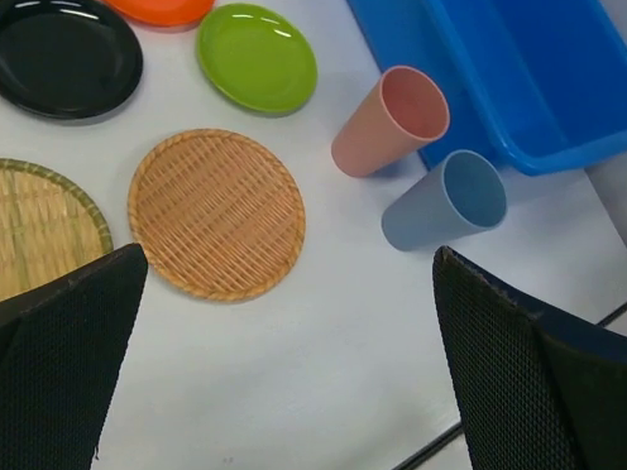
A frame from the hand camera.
quick one: does the black plate at x=54, y=51 move right or left to get to the tan plate at x=218, y=215?

right

Toward the black plate at x=54, y=51, does the tan plate at x=218, y=215 need to move up or down in the image?

up

